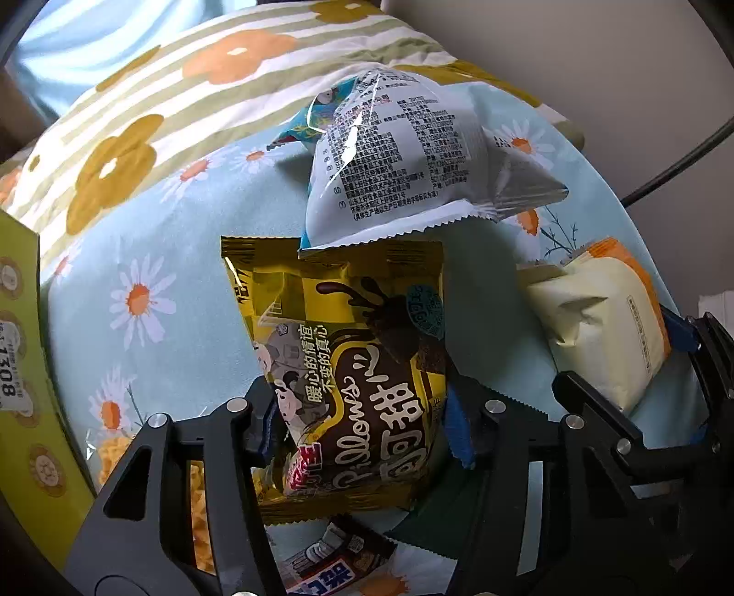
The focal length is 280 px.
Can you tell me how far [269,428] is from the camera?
0.07 metres

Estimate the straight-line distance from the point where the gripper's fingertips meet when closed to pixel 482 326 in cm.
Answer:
6.7

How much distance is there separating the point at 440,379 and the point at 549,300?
8.2cm

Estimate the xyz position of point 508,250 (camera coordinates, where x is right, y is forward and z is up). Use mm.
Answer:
(90, 162, 21)

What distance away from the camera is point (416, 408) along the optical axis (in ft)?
0.27

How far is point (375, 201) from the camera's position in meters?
0.08

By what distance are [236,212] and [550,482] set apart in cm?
19.1

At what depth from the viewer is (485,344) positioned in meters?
0.14

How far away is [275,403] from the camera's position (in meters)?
0.08

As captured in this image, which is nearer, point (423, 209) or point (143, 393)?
point (423, 209)

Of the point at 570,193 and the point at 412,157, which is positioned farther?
the point at 570,193

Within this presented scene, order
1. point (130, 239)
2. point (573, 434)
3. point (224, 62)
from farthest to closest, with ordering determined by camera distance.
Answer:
point (224, 62)
point (130, 239)
point (573, 434)

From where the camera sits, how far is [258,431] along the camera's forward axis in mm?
69

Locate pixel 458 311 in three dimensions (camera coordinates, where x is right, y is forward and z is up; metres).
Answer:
(0.050, 0.146, -0.015)

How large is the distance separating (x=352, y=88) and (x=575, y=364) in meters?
0.18

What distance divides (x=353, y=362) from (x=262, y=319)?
3.1 cm

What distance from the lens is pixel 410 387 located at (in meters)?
0.08

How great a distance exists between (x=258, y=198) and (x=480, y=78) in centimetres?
55.0

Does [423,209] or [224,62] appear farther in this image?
[224,62]

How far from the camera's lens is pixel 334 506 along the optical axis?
0.08m

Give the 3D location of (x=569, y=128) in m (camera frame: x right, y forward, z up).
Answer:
(0.365, 0.349, 0.278)

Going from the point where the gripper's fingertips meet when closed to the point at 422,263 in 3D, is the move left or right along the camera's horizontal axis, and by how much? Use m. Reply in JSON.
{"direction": "right", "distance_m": 0.020}

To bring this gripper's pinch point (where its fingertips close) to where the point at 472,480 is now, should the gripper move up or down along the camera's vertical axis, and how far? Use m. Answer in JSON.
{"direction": "down", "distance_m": 0.064}

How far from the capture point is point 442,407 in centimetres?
8.6

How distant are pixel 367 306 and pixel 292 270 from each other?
0.086 ft

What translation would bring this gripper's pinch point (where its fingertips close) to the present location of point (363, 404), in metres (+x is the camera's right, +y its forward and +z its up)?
(-0.001, -0.051, -0.001)

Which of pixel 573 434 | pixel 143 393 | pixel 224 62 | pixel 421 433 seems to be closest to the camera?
pixel 573 434
